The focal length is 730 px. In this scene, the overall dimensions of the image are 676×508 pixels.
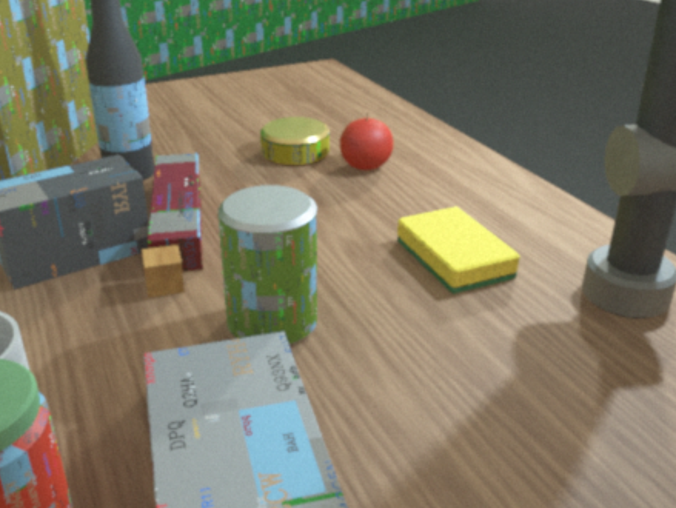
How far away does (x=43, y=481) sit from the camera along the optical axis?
0.378 meters

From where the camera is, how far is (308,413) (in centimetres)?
45.0

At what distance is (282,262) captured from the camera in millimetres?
530

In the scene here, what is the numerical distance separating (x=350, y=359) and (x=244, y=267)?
109 millimetres

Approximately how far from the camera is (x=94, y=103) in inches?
31.18

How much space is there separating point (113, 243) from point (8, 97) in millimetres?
212

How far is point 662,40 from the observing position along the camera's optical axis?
1.719 feet

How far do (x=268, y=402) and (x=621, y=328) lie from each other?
30.9 cm

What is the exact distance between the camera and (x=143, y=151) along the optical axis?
826mm

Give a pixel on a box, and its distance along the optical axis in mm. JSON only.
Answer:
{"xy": [177, 208], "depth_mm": 700}

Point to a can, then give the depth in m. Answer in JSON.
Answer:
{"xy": [270, 262], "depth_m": 0.528}

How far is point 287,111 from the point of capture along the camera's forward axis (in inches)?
41.20

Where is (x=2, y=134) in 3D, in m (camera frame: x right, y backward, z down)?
(-0.346, -0.738, -0.123)

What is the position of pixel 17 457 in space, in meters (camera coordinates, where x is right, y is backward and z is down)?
(-0.158, -0.356, 0.101)

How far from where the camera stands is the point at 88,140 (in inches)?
36.03
